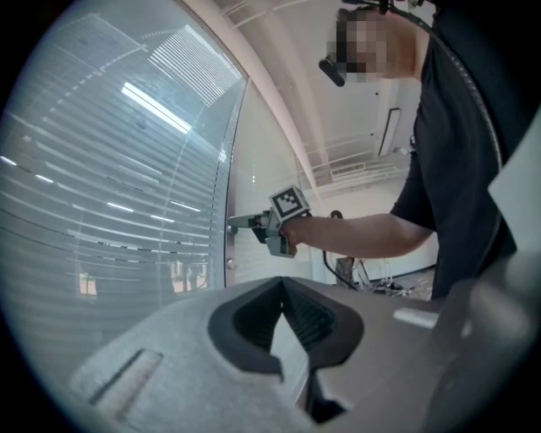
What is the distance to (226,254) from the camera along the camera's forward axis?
1.042 feet

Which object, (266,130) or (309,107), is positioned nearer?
(266,130)

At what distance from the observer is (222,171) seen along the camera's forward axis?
1.243 feet

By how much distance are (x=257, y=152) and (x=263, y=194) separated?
23.1 centimetres

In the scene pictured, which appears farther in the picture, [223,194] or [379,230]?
[223,194]

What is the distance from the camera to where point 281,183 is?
0.863 metres

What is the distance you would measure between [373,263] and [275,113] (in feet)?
11.369

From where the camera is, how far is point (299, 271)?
0.838 metres

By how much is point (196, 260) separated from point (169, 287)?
0.269 feet

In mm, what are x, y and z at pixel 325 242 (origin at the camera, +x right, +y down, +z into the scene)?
(113, 61, 265)

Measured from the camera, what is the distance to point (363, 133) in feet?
7.853

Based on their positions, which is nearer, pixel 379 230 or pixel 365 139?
pixel 379 230

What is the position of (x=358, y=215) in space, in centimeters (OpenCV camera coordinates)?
(238.8, 2.2, 322.3)

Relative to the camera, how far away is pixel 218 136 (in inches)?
15.01

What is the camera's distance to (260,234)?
0.329 meters

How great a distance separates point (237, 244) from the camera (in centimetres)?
37.0

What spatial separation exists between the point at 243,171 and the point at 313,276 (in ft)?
3.877
